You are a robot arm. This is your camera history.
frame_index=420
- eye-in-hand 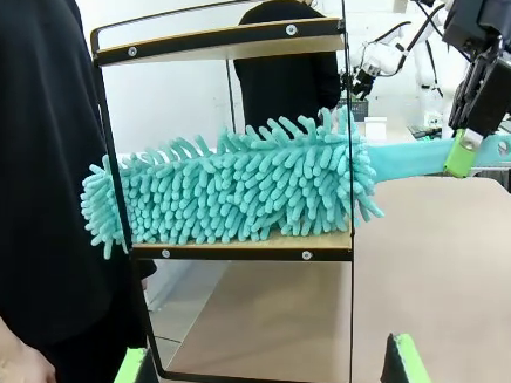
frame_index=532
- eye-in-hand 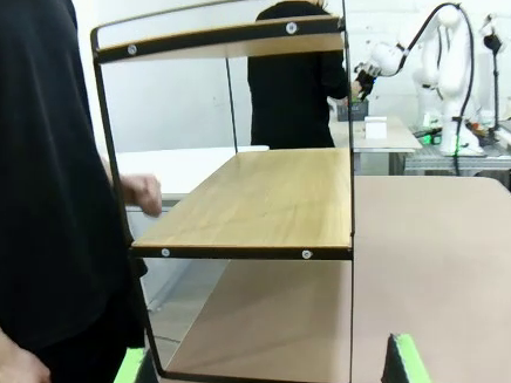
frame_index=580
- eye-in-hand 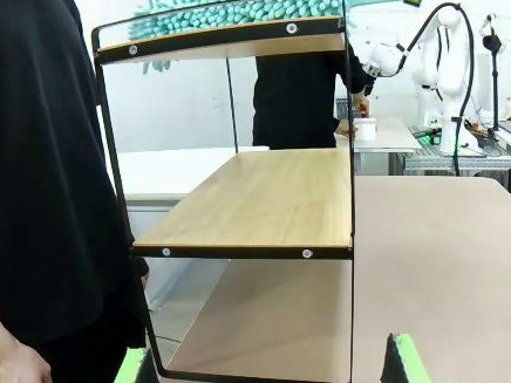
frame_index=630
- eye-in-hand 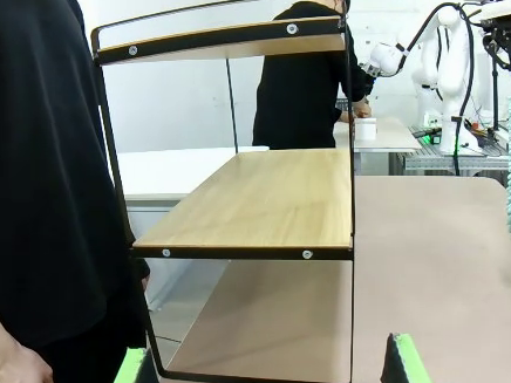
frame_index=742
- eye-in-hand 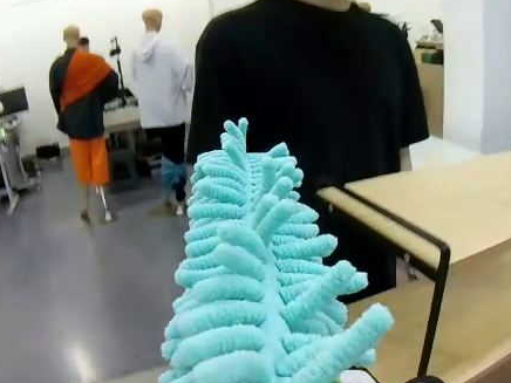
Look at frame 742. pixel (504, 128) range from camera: 196 centimetres
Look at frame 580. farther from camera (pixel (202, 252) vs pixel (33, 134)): pixel (33, 134)
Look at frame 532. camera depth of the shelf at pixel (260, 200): 47 centimetres
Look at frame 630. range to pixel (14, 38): 47 centimetres
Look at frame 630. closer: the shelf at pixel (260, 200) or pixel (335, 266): the shelf at pixel (260, 200)
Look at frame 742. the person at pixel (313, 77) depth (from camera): 64 centimetres
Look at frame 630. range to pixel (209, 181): 57 centimetres
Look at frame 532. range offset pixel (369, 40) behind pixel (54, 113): 270 centimetres
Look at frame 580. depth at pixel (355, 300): 54 centimetres
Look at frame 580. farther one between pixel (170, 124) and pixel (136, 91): pixel (170, 124)
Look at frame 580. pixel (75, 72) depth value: 62 centimetres
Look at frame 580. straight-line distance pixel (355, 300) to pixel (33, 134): 48 centimetres
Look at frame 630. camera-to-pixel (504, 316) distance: 46 centimetres
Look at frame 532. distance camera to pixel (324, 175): 55 centimetres
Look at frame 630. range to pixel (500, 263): 59 centimetres
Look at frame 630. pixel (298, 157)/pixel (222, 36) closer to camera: pixel (222, 36)
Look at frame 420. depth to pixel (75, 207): 55 centimetres
